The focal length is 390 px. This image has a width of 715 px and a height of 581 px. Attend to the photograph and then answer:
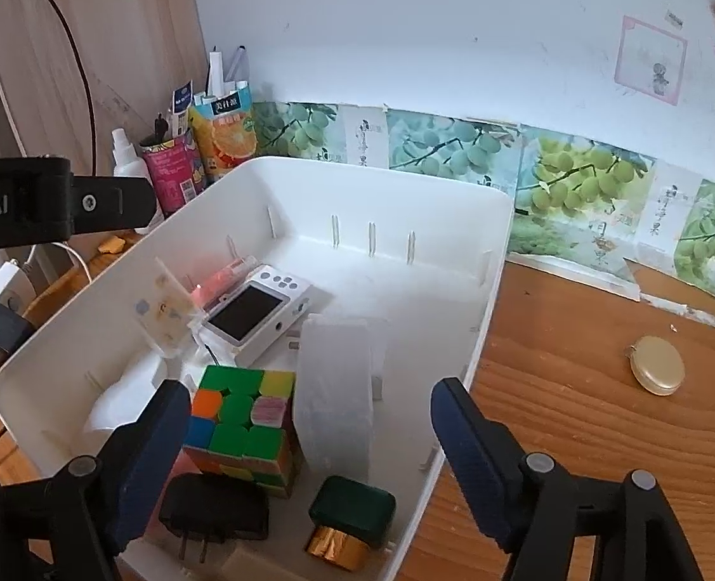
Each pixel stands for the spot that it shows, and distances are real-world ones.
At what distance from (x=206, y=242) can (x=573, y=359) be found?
317mm

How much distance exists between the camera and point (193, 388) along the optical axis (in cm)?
25.8

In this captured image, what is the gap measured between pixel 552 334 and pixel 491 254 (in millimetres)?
82

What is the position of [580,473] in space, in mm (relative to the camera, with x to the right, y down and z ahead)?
(145, 115, 200)

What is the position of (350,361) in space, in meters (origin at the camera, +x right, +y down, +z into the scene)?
(-0.003, 0.031, 0.172)

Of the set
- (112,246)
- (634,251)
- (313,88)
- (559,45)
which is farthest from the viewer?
(313,88)

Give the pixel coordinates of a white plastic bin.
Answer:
(491, 239)

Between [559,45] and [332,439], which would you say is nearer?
[332,439]

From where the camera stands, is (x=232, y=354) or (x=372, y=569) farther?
(x=232, y=354)

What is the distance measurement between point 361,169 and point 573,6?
26.7cm

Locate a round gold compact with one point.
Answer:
(659, 366)

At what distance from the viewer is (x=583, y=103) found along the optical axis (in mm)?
308

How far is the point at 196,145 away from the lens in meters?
0.442

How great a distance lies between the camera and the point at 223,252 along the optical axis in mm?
344

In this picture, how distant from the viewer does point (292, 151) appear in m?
0.515

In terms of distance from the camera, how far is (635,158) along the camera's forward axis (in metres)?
0.311

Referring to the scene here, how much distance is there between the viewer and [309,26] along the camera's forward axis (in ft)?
1.251

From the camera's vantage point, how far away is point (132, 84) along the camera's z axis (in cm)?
37.2

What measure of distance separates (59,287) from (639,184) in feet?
2.158

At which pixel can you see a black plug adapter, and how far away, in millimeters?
[215,515], 173 millimeters

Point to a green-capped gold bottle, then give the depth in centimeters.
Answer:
[348,521], 16.0 centimeters

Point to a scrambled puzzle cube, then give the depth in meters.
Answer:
(243, 423), 0.183 meters
